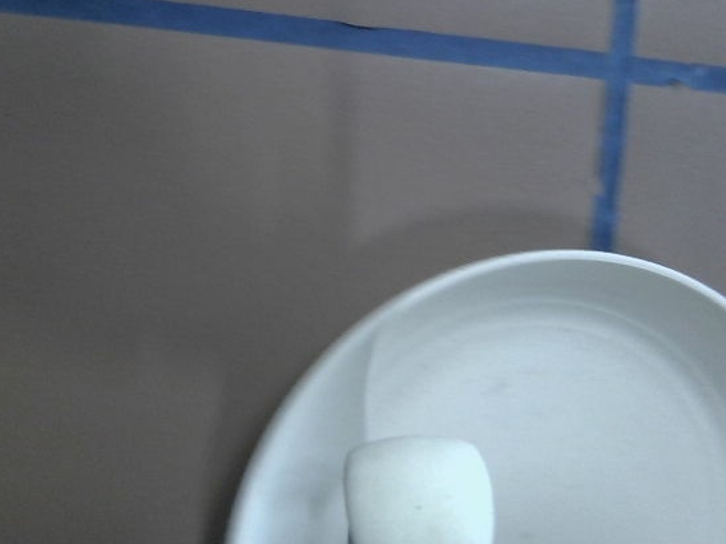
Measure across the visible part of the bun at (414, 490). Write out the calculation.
Physical size ≈ 3.9 cm
Opposite edges: (346, 490), (491, 490)
Size in pixels = 491 - 346 = 145 px
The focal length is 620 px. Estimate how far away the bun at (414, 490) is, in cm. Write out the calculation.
Distance from the camera = focal length * physical size / size in pixels = 620 * 3.9 / 145 = 16.7 cm
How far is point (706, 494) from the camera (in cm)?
23.2
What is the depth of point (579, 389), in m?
0.23
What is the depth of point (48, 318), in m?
0.21
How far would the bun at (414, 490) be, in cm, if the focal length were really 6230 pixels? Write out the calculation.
Distance from the camera = focal length * physical size / size in pixels = 6230 * 3.9 / 145 = 167.6 cm
